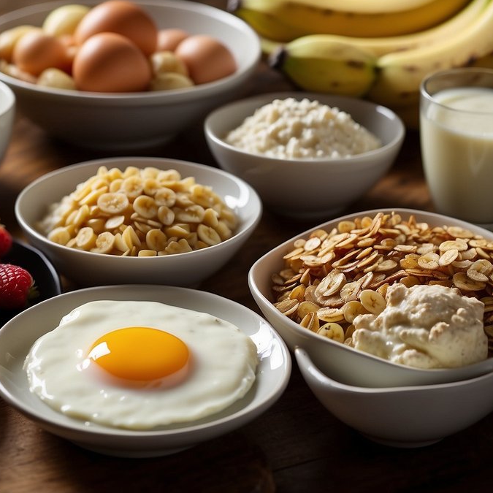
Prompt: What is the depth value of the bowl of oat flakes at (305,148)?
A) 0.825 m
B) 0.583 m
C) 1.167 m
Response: A)

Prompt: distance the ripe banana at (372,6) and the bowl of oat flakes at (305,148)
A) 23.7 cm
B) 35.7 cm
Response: A)

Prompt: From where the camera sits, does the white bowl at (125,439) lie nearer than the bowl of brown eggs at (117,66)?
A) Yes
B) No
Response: A)

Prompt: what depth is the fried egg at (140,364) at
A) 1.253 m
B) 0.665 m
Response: B)

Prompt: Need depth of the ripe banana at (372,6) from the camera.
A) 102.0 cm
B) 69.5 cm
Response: A)

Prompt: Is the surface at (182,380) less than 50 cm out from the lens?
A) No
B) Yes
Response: A)

